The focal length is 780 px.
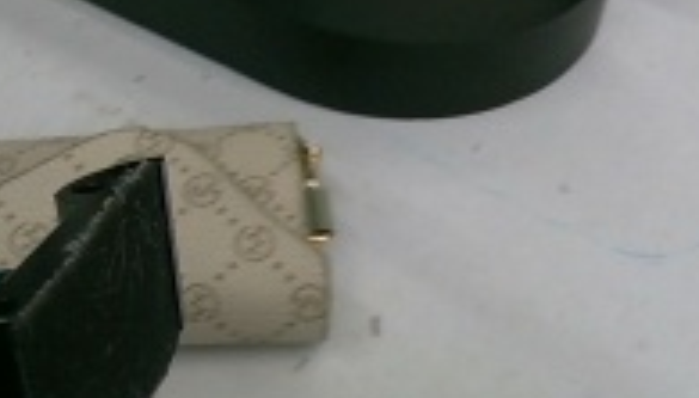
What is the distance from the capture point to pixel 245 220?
0.178 m

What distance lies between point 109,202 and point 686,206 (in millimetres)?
181

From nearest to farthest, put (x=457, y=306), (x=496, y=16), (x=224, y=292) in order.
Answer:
(x=224, y=292) → (x=457, y=306) → (x=496, y=16)

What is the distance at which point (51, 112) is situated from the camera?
239 mm

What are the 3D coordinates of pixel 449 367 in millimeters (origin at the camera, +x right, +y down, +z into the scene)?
(25, 41, 187)

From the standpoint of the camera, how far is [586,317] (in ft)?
0.649

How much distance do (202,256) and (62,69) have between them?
0.109m

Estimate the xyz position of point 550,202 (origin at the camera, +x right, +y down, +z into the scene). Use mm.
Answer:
(58, 1, 223)

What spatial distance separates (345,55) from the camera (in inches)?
8.98

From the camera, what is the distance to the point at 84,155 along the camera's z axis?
184 mm

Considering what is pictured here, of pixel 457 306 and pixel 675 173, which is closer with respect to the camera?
pixel 457 306

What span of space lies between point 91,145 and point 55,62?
0.258 feet

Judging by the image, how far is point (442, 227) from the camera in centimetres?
21.5

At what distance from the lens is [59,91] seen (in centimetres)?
24.4

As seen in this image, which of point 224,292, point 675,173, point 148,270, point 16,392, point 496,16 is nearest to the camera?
point 16,392

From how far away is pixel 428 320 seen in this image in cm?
19.5

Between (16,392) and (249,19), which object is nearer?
(16,392)

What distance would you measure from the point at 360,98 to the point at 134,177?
141 mm

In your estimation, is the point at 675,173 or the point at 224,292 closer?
the point at 224,292

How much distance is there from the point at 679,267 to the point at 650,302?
16 mm

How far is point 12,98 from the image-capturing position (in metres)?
0.241

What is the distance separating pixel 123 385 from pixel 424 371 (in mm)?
105

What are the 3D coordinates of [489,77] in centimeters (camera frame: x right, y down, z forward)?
(4.2, -3.6, 23.4)
